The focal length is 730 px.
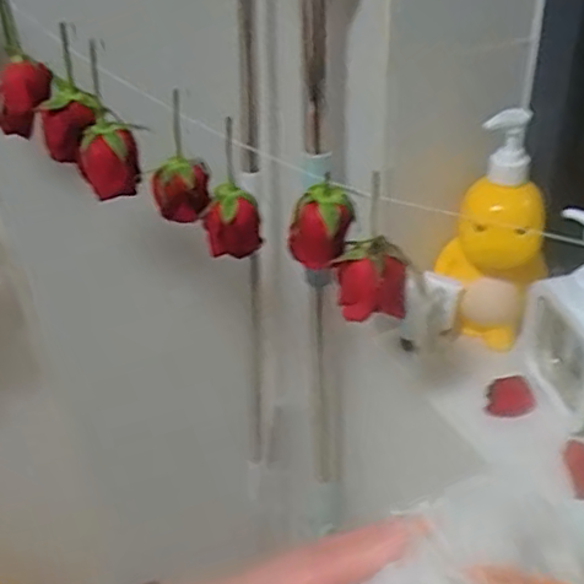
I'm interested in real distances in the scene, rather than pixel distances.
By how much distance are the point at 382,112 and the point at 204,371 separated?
1.763 feet

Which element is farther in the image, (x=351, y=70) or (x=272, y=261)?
(x=272, y=261)

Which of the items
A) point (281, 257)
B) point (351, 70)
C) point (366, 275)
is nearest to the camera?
point (366, 275)

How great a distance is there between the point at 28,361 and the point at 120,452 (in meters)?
0.198

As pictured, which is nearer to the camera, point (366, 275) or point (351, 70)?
point (366, 275)

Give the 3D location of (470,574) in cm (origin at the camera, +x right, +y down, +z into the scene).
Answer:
(8.1, 12.8, 32.9)

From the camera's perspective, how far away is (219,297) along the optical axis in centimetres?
96.3

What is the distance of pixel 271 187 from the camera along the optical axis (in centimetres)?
77.6

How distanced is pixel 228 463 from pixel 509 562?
31.43 inches

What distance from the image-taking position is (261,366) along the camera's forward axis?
3.302ft

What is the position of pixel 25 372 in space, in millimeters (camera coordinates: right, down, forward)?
(-378, 114, 1030)

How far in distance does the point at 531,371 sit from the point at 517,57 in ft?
0.876

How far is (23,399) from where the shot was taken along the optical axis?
41.43 inches

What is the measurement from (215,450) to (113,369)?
7.75 inches

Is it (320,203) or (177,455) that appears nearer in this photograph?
(320,203)

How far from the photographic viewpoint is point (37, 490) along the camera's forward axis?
1.103m

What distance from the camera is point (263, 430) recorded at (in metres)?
1.048

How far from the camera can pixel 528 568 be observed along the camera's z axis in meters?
0.342

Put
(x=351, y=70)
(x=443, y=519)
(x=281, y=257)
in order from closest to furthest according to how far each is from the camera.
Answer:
1. (x=443, y=519)
2. (x=351, y=70)
3. (x=281, y=257)

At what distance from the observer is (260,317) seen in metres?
0.961

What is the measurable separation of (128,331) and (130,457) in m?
0.217

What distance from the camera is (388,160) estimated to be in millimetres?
634

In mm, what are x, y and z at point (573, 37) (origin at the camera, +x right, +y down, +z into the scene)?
(229, -207, 590)
